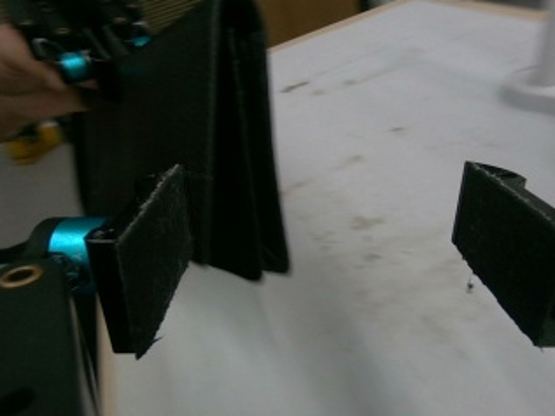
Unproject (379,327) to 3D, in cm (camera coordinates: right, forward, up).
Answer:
(5.1, 18.8, -6.0)

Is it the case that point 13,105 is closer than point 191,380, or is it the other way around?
point 191,380

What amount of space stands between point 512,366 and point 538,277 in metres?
0.105

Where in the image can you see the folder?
(212,130)

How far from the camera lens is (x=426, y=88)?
365 millimetres

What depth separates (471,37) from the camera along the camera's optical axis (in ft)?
1.409

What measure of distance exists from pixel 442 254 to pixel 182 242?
0.527 ft

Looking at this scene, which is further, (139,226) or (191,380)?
(191,380)

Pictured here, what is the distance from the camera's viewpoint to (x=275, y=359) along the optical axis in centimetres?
19.1

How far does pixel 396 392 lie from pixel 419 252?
8.3 cm

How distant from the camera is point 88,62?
240 millimetres

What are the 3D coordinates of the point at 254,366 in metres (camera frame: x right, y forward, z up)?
(-0.011, 0.192, -0.080)

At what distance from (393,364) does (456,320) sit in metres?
0.038

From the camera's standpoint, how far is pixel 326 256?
0.771 ft

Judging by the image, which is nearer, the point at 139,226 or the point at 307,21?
the point at 139,226

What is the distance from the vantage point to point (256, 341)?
20.3cm

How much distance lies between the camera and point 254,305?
8.72 inches

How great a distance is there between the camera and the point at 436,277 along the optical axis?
0.201 m
